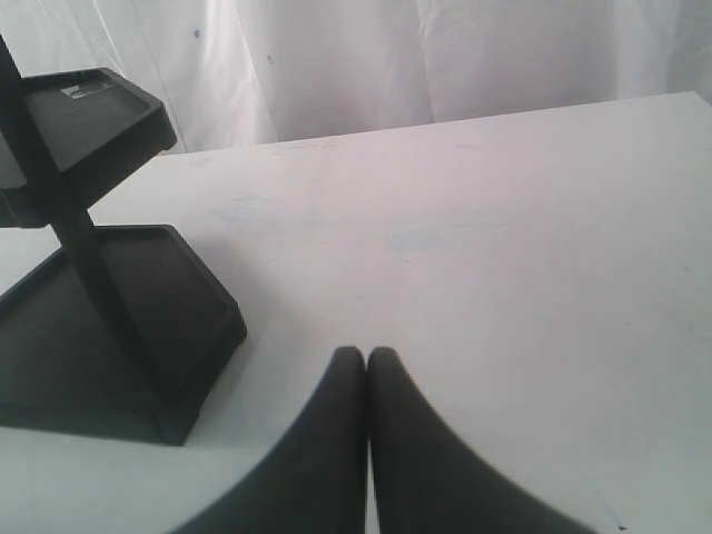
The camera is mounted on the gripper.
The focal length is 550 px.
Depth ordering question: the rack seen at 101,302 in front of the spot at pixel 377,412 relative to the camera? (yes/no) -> No
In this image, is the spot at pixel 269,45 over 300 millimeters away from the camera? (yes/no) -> Yes
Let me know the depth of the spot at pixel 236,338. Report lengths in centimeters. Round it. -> Approximately 34 centimeters
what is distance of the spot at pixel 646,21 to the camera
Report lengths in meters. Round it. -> Approximately 0.55 meters
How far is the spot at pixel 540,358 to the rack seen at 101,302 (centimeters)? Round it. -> Approximately 22 centimeters
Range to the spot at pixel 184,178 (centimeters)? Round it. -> Approximately 61 centimeters
